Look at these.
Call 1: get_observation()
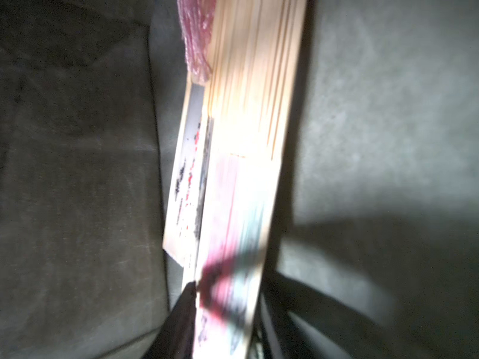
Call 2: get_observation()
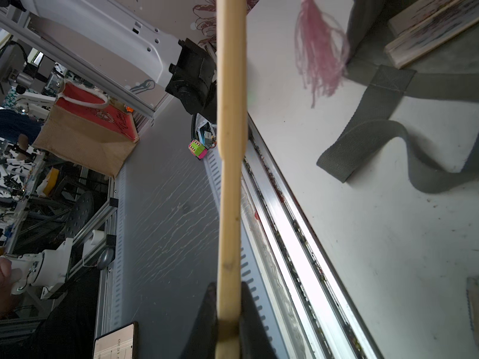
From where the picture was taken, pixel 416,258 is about 205 mm away.
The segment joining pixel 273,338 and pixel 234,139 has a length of 273 mm.
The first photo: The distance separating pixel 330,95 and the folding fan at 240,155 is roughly 36 mm.
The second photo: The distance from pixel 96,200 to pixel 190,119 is 832 mm.
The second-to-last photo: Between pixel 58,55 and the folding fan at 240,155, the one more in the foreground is the folding fan at 240,155.
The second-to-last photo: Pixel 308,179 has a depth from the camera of 71 mm.
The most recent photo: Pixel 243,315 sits 73 mm from the camera.
